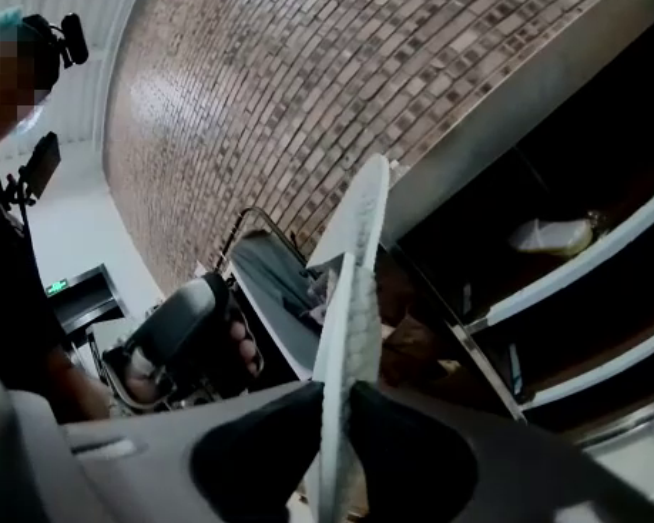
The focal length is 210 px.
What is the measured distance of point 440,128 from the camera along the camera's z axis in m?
0.632

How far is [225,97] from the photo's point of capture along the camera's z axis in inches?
40.23

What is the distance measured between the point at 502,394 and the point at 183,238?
2.227m

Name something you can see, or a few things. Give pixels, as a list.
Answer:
- brick wall (351, 70)
- slipper (351, 325)

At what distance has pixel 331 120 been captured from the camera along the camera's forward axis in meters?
0.811

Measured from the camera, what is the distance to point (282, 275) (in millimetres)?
823

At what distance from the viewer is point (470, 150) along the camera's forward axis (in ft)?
0.859

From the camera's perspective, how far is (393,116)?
69.3 cm

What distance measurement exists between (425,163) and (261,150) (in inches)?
37.77

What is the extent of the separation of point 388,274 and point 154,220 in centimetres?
252.1

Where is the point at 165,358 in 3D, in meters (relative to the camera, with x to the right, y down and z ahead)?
(-0.113, 0.065, 0.124)

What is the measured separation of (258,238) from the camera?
0.890m

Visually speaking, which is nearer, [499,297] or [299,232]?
[499,297]

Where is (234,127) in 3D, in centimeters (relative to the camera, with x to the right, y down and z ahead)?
(-51.4, -74.2, 106.1)

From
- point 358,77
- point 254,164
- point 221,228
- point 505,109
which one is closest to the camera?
point 505,109

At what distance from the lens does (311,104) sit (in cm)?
82.4

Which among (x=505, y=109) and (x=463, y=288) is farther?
(x=463, y=288)

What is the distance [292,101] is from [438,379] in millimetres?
1169
